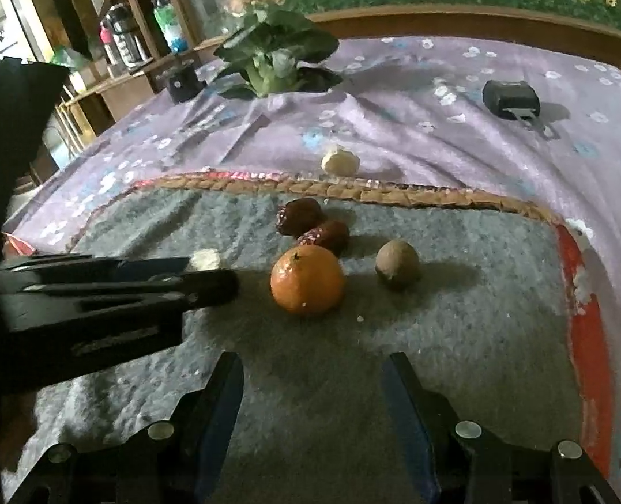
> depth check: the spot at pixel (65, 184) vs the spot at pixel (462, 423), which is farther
The spot at pixel (65, 184)
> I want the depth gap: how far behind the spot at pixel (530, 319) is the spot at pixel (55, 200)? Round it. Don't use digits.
Twenty-eight centimetres
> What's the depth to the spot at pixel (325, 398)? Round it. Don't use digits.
Fourteen centimetres
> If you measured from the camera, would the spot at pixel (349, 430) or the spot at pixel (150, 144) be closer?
The spot at pixel (349, 430)
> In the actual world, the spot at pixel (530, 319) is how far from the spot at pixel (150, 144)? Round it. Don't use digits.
Forty-seven centimetres
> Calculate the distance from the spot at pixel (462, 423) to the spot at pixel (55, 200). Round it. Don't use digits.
Fifty-five centimetres
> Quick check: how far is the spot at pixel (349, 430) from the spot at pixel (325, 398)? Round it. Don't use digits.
Two centimetres
